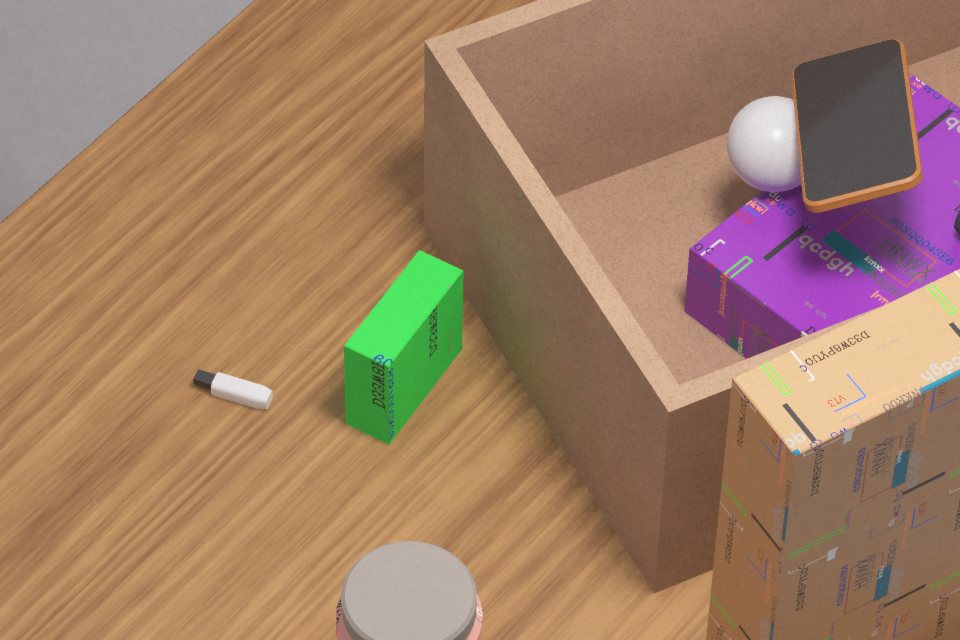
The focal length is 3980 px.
The estimated depth of the ball seen at (766, 144) from the camera is 2.3 m.
The 3D distance between the phone seen at (855, 126) and the spot at (352, 597) comes to 0.4 m.
When the plug seen at (234, 389) and the spot at (756, 433) are compared by distance to the camera, the closer is the spot at (756, 433).
The box seen at (403, 347) appears at a camera distance of 2.3 m.
By my estimate, the phone seen at (855, 126) is 2.3 m from the camera.
The spot at (352, 597) sits 2.1 m from the camera.
Measured point to point, the plug seen at (234, 389) and the ball seen at (766, 144) are 0.3 m apart.
The estimated depth of the spot at (87, 22) from the camera is 3.5 m.
